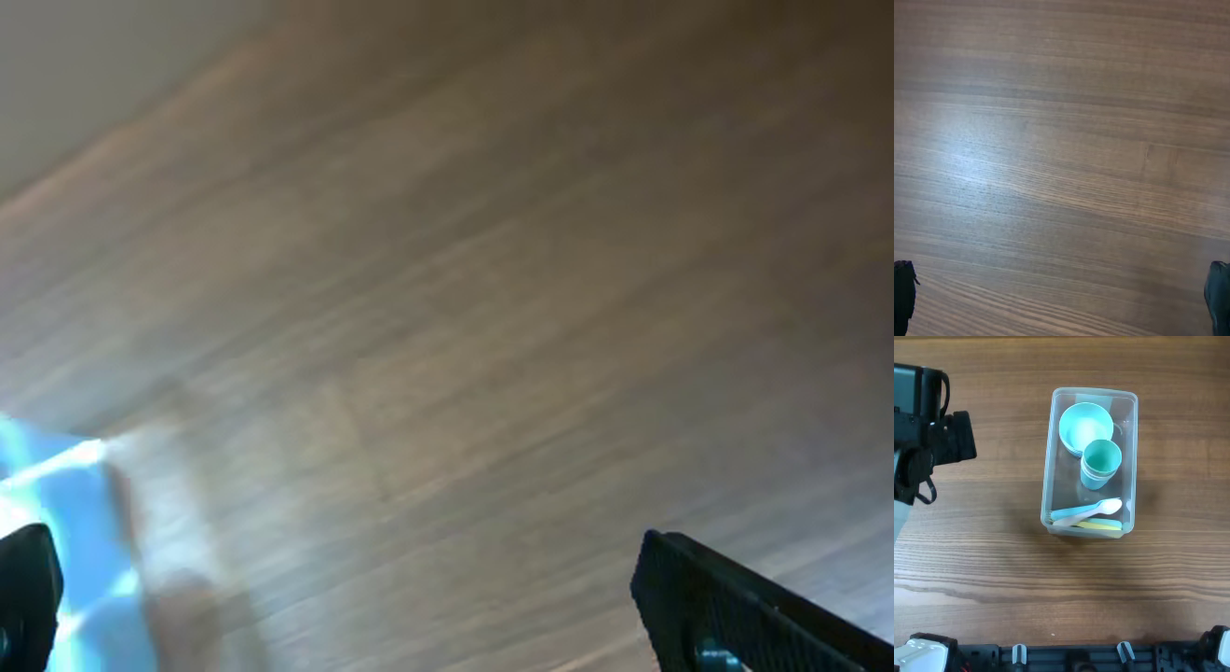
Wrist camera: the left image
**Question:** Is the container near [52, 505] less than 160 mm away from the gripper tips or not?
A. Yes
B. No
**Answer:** B

